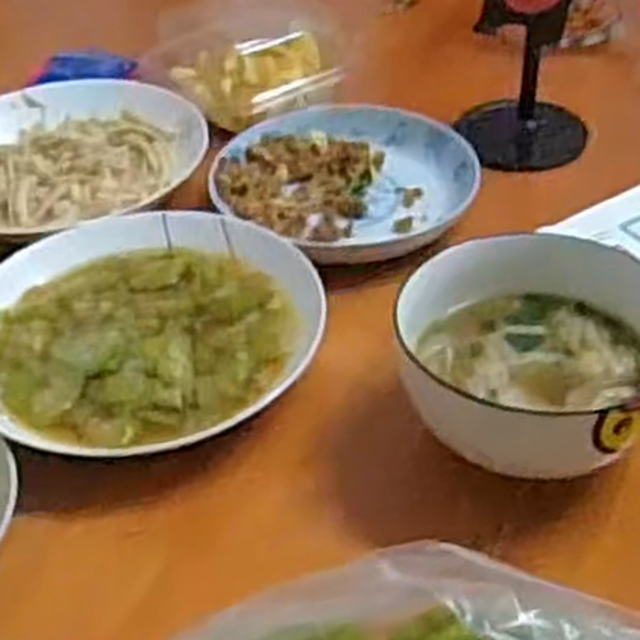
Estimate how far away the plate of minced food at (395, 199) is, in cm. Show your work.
Endpoints: (207, 184), (481, 184)
True size ≈ 18.5 cm
Size in the image = 481 - 207 = 274 px
Focal length ≈ 1060 px
Distance = focal length × true size / size in the image = 1060 × 18.5 / 274 = 71.6 cm
